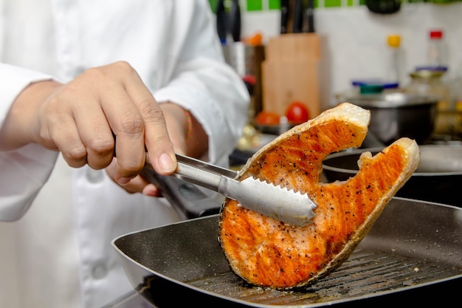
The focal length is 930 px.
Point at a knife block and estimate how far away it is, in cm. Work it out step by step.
Pixel: (291, 72)
Opposite edges: (283, 114), (297, 33)
Apparent span = √((297 − 283)² + (114 − 33)²) = 82 px
True span ≈ 20.9 cm
Distance from the camera = focal length × true span / apparent span = 930 × 20.9 / 82 = 237.0 cm
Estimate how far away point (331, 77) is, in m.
2.490
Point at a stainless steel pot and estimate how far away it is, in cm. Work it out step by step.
Pixel: (398, 115)
Opposite edges: (342, 100), (434, 122)
Apparent span = √((434 − 342)² + (122 − 100)²) = 95 px
True span ≈ 18.3 cm
Distance from the camera = focal length × true span / apparent span = 930 × 18.3 / 95 = 179.1 cm
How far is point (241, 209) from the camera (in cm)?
109.5
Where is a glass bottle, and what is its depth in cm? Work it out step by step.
Pixel: (395, 59)
Opposite edges: (394, 35), (398, 86)
Apparent span = √((398 − 394)² + (86 − 35)²) = 51 px
True span ≈ 13.0 cm
Distance from the camera = focal length × true span / apparent span = 930 × 13.0 / 51 = 237.1 cm
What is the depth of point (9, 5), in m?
1.365
